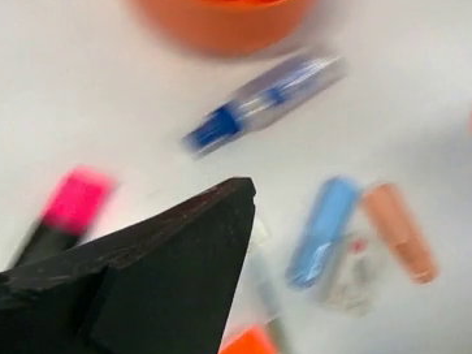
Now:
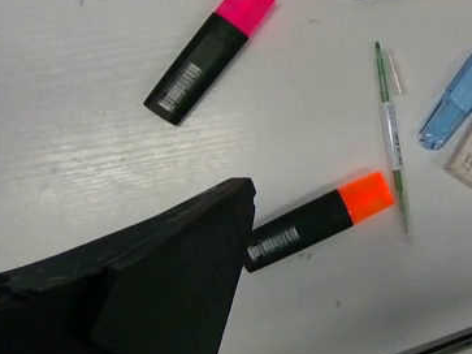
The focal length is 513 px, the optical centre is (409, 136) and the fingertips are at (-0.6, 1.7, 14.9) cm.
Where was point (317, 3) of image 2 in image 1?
[156, 174]
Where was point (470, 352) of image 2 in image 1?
out of view
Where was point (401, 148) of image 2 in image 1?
[273, 296]
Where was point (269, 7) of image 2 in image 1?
[101, 193]
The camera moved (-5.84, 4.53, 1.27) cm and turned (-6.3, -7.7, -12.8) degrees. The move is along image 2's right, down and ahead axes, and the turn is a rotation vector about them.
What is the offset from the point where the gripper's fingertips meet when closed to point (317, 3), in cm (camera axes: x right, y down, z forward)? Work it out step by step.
Match in image 1: (156, 174)
Lens distortion: small
With the camera's turn undone = (156, 174) rotated by (6.3, 7.7, 12.8) degrees = (240, 71)
Parallax in x = 240 − 317 = -77 px
Pixels from centre = 240 − 409 = -169 px
Depth = (focal length × move right − pixels from centre × move ahead) / parallax = (513 × (-5.84) − (-169) × 1.27) / (-77) = (-2995.92 − (-214.63)) / (-77) = -2781.29 / (-77) = 36.1 cm
Right of the camera = (x − centre x) × depth / focal length = (317 − 409) × 36.1 / 513 = -6.5 cm
Down from the camera = (y − centre y) × depth / focal length = (3 − 136) × 36.1 / 513 = -9.4 cm
Offset = (right, down, depth) − fingertips = (-6.5, -9.4, 36.1) − (-0.6, 1.7, 14.9) = (-5.9, -11.1, 21.2) cm
If I closed now, would that point be between the fingertips? no
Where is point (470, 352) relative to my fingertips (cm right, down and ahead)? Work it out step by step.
Match in image 1: out of view, so can't triangulate
Depth by eye ≈ 36.6 cm
Right of the camera = (x − centre x) × depth / focal length = (470 − 409) × 36.6 / 513 = 4.4 cm
Down from the camera = (y − centre y) × depth / focal length = (352 − 136) × 36.6 / 513 = 15.4 cm
Offset = (right, down, depth) − fingertips = (4.4, 15.4, 36.6) − (-0.6, 1.7, 14.9) = (5.0, 13.7, 21.7) cm
If I closed now, would that point be between the fingertips? no
